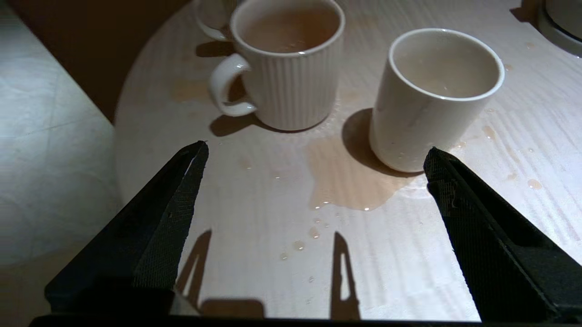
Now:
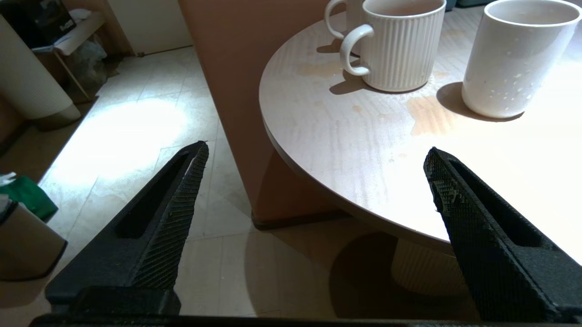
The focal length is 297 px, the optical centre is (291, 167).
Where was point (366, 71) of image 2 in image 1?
[250, 108]
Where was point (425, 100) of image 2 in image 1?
[328, 143]
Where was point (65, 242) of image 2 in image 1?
out of view
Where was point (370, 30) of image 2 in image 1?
[245, 65]
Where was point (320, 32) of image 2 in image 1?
[200, 17]
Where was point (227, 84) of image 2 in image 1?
[97, 75]
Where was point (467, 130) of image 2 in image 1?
[373, 194]
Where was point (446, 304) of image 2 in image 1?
hidden
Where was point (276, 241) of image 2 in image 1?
hidden
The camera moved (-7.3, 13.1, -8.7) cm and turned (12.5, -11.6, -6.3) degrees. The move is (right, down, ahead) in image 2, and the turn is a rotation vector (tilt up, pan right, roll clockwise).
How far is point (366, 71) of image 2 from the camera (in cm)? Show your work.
In image 1: (250, 108)
Lens distortion: small
Corrected for the turn = (250, 108) rotated by (-12.5, 11.6, 6.3) degrees = (314, 173)
Disparity in y = 173 - 71 = 102 px
Pixels from centre = 173 - 167 = 6 px
Depth = (focal length * move down - pixels from centre * move ahead) / disparity = (297 * 13.1 - 6 * (-8.7)) / 102 = (3890.7 - (-52.2)) / 102 = 3942.9 / 102 = 38.7 cm
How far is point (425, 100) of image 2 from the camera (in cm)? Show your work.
In image 1: (328, 143)
Lens distortion: small
Corrected for the turn = (328, 143) rotated by (-12.5, 11.6, 6.3) degrees = (391, 217)
Disparity in y = 217 - 100 = 117 px
Pixels from centre = 217 - 167 = 50 px
Depth = (focal length * move down - pixels from centre * move ahead) / disparity = (297 * 13.1 - 50 * (-8.7)) / 117 = (3890.7 - (-435)) / 117 = 4325.7 / 117 = 37.0 cm
